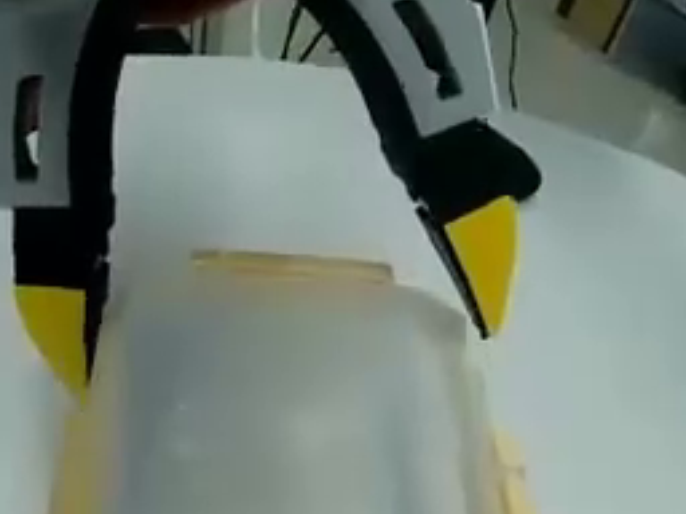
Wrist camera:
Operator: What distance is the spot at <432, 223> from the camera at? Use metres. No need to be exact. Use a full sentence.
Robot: The range from the camera to the spot at <432, 223> is 0.15 metres.
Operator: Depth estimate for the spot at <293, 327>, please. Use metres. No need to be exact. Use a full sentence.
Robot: The spot at <293, 327> lies at roughly 0.19 metres from the camera.
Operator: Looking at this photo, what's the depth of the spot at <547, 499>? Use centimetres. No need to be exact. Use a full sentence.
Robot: Relative to the camera, the spot at <547, 499> sits at a depth of 22 centimetres.
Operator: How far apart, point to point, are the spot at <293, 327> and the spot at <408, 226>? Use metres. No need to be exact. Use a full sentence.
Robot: A string stretched from the spot at <293, 327> to the spot at <408, 226> would measure 0.16 metres.
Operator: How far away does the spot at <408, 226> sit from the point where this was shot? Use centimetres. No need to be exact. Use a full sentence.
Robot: From the viewpoint of this photo, the spot at <408, 226> is 33 centimetres away.
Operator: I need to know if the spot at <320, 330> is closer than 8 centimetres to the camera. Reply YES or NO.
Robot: NO.
